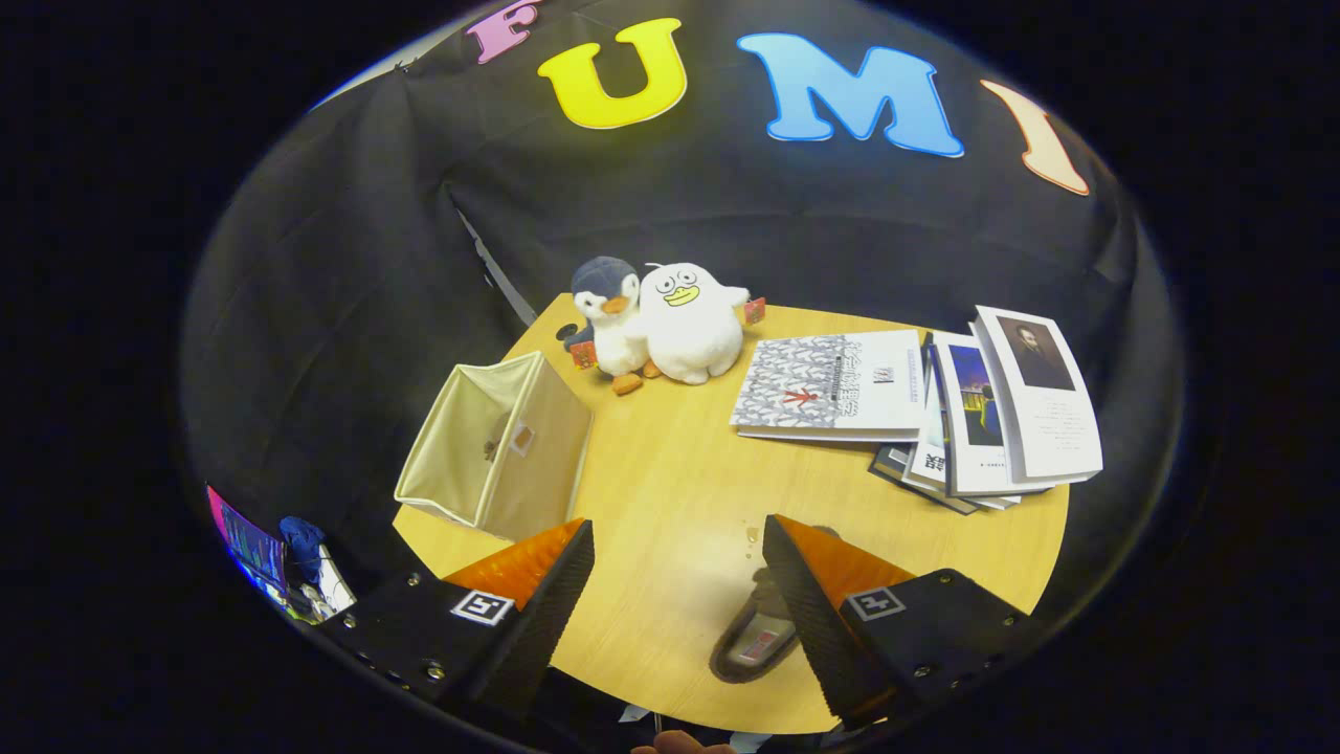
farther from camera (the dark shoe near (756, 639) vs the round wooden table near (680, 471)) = round wooden table
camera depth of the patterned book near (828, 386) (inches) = 16.0
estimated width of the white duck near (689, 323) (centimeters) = 15.6
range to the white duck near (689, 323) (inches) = 18.4
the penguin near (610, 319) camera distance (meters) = 0.485
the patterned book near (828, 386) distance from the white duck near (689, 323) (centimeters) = 21.1
